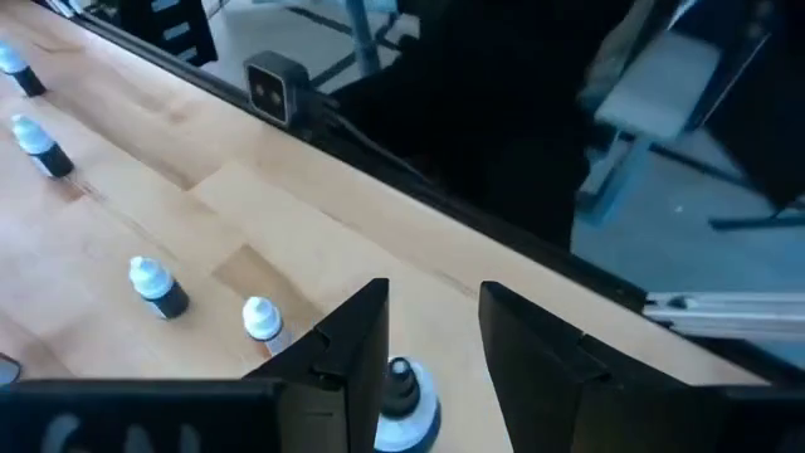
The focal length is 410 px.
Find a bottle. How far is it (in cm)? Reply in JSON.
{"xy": [155, 283], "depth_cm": 21.8}
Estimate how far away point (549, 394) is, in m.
0.071
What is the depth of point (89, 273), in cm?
25.8
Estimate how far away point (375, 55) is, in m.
0.878
